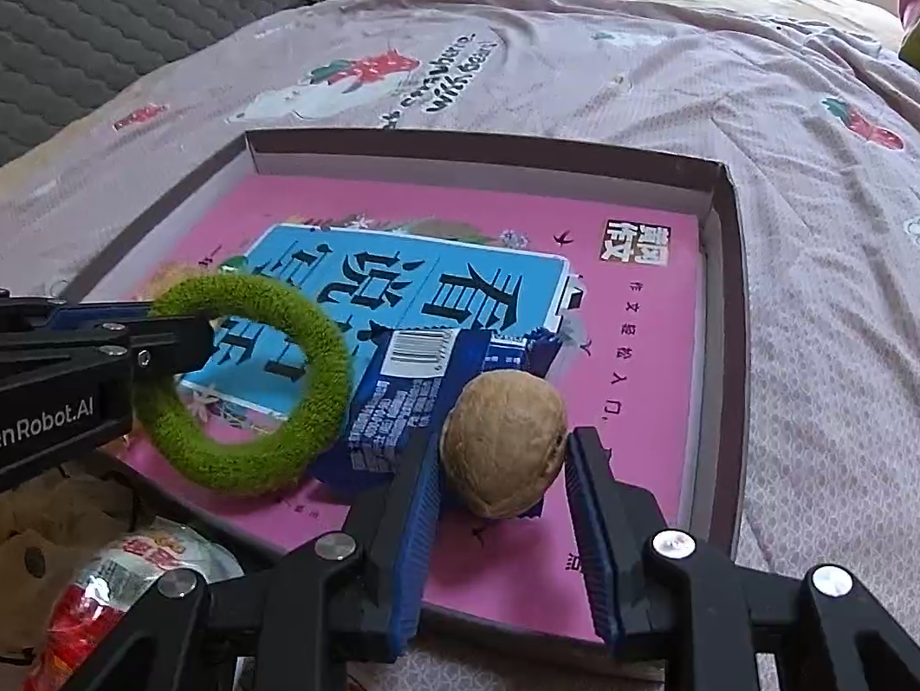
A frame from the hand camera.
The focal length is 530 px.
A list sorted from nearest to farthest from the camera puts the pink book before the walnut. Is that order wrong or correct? wrong
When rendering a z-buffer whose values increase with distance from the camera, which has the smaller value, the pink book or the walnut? the walnut
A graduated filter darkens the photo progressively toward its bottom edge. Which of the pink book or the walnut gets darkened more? the walnut
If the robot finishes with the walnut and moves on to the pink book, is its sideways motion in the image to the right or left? right
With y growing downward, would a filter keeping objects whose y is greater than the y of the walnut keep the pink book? no
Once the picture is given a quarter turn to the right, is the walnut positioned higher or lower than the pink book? higher
